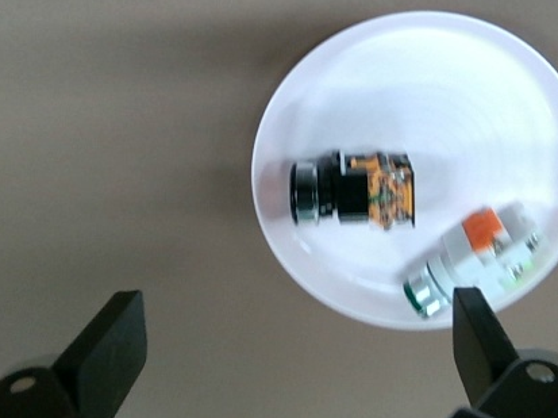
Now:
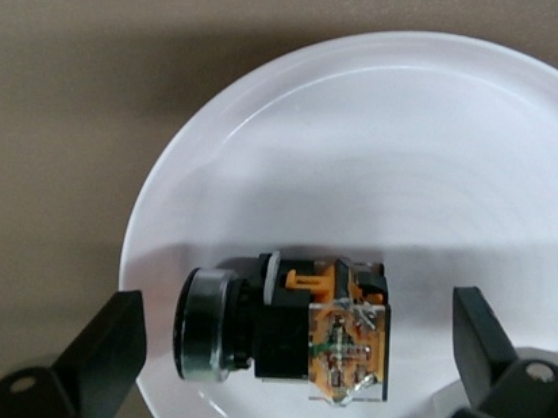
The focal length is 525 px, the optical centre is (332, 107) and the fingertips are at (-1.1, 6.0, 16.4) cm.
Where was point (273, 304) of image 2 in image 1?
[346, 174]
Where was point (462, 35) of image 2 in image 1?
[448, 12]
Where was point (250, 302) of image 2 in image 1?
[333, 174]
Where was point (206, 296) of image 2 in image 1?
[305, 177]
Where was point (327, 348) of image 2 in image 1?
[379, 198]
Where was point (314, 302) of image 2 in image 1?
[369, 172]
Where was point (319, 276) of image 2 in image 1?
[369, 161]
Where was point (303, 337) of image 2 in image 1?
[365, 192]
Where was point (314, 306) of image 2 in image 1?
[369, 174]
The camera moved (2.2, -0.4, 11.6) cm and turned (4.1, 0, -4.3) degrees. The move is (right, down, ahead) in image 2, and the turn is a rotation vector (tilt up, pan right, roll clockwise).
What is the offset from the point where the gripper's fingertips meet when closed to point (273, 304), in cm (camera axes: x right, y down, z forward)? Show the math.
Same point in image 1: (346, 174)
Lens distortion: small
With the camera's turn undone = (346, 174) rotated by (-4.1, 0, 4.3) degrees = (340, 213)
Disparity in y = 213 - 304 = -91 px
Pixels from centre = 213 - 107 = 106 px
Depth = (focal length * move down - pixels from centre * move ahead) / disparity = (525 * (-0.4) - 106 * 11.6) / (-91) = (-210 - 1229.6) / (-91) = -1439.6 / (-91) = 15.8 cm
Right of the camera = (x - centre x) * depth / focal length = (273 - 332) * 15.8 / 525 = -1.8 cm
Down from the camera = (y - centre y) * depth / focal length = (304 - 107) * 15.8 / 525 = 5.9 cm
From the fingertips = (right, down, depth) - fingertips = (-1.8, 5.9, 15.8) - (-1.1, 6.0, 16.4) = (-0.7, -0.1, -0.6) cm
Between the fingers? yes
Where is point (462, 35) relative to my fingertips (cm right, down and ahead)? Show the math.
Same point in image 1: (448, 12)
Lens distortion: small, but the shift is too small to rely on once the turn is undone
Depth ≈ 17.2 cm
Right of the camera = (x - centre x) * depth / focal length = (462 - 332) * 17.2 / 525 = 4.3 cm
Down from the camera = (y - centre y) * depth / focal length = (35 - 107) * 17.2 / 525 = -2.4 cm
From the fingertips = (right, down, depth) - fingertips = (4.3, -2.4, 17.2) - (-1.1, 6.0, 16.4) = (5.4, -8.4, 0.8) cm
Between the fingers? no
